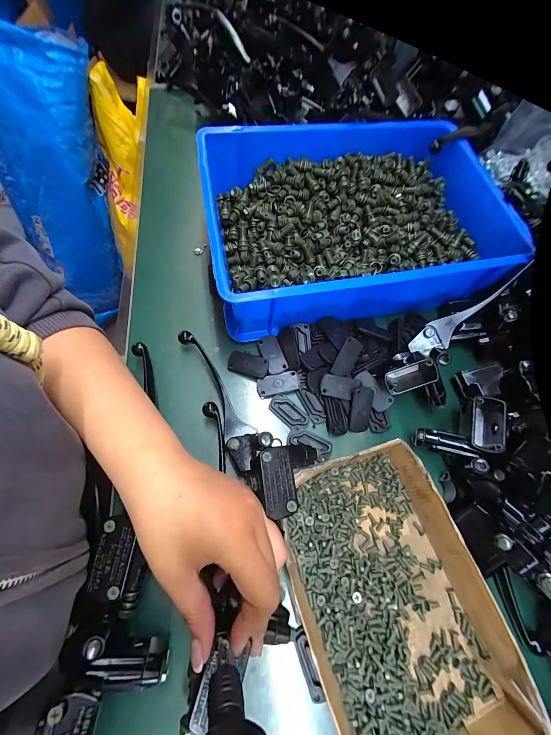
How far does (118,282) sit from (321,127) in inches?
36.25

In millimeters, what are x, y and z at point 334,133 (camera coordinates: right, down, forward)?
(75, -298, 360)

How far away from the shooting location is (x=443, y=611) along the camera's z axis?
0.827 ft

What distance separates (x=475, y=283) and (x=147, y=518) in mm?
403

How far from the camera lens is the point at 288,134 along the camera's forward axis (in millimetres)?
361

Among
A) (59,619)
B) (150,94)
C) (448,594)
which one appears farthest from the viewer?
(150,94)

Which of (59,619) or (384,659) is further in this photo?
(384,659)

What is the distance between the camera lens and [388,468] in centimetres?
29.3

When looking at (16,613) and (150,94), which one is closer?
(16,613)

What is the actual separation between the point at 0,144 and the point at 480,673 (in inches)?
50.98

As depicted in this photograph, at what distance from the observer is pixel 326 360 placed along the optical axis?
1.073 feet

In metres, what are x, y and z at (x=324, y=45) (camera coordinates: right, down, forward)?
(0.070, -0.464, 0.409)

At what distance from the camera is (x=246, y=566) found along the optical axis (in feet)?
0.56

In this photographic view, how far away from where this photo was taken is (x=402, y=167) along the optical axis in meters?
0.39

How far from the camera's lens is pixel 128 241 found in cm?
90.3

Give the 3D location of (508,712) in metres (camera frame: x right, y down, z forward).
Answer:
(0.181, 0.268, 0.219)

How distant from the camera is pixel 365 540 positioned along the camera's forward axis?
0.893 ft

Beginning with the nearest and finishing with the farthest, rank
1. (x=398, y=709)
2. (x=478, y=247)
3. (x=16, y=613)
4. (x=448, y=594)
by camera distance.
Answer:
(x=16, y=613), (x=398, y=709), (x=448, y=594), (x=478, y=247)

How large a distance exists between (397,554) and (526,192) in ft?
1.47

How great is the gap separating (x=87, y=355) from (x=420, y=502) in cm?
33.8

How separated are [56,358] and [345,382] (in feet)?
0.88

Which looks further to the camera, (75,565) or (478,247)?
(478,247)

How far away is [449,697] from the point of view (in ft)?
0.74
